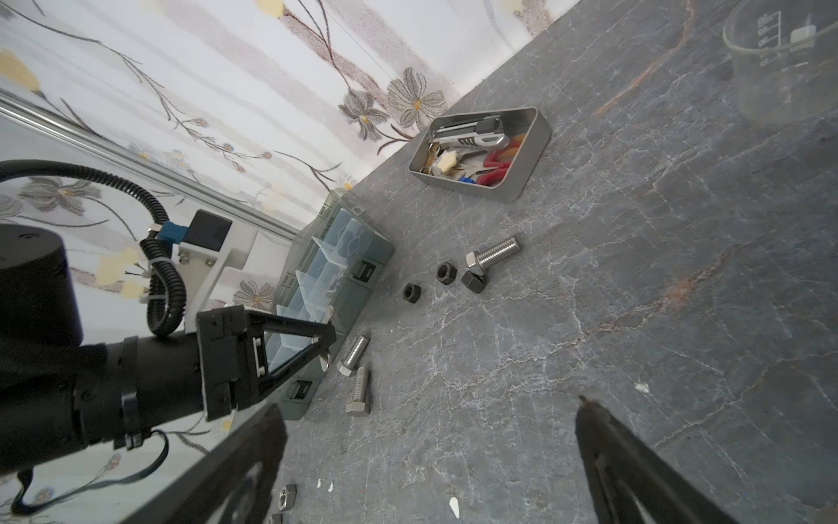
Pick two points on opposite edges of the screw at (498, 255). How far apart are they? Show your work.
Real size: about 5.0 cm
Edge pixels: (468, 267), (520, 247)
Size in pixels = sqrt((520 - 468)^2 + (267 - 247)^2) = 56 px
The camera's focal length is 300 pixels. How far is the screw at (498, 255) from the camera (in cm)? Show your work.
Depth = focal length * real size / size in pixels = 300 * 5.0 / 56 = 26.8 cm
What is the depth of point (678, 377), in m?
0.166
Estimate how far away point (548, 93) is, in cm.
32.5
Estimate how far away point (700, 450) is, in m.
0.150
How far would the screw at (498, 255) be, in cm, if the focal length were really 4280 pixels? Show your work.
Depth = focal length * real size / size in pixels = 4280 * 5.0 / 56 = 382.1 cm
